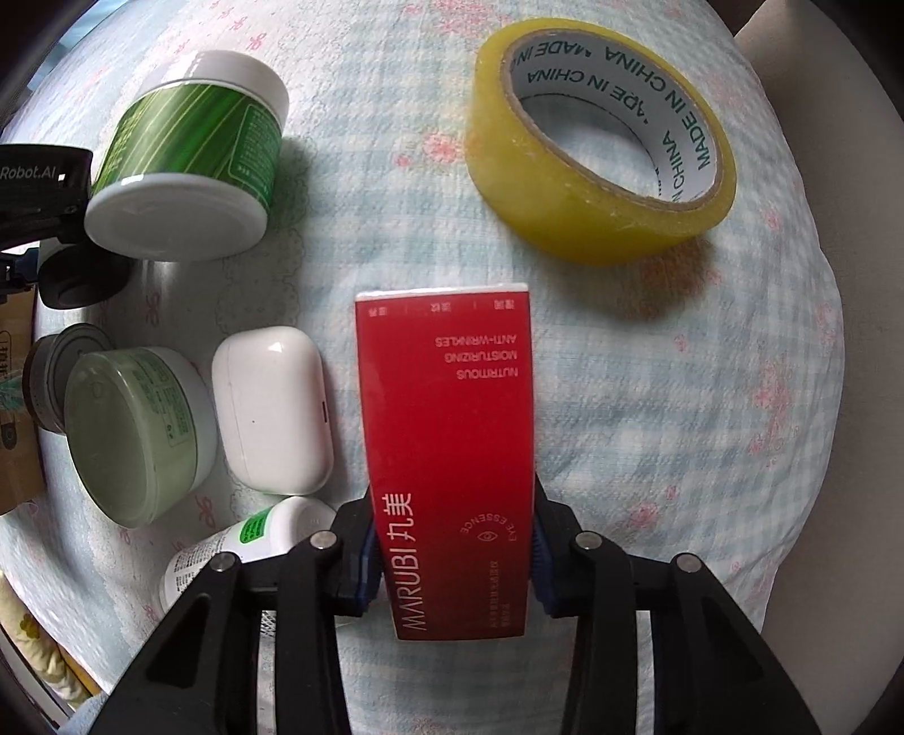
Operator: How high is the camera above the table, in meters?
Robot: 0.11 metres
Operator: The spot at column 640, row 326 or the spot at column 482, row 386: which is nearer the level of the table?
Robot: the spot at column 640, row 326
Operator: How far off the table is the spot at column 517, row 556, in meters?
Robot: 0.04 metres
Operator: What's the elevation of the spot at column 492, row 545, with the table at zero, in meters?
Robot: 0.04 metres
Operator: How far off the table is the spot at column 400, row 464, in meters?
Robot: 0.04 metres
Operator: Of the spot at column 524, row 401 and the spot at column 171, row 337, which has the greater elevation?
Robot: the spot at column 524, row 401
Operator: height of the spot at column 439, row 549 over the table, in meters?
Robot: 0.04 metres
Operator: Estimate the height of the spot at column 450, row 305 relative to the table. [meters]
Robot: 0.04 metres
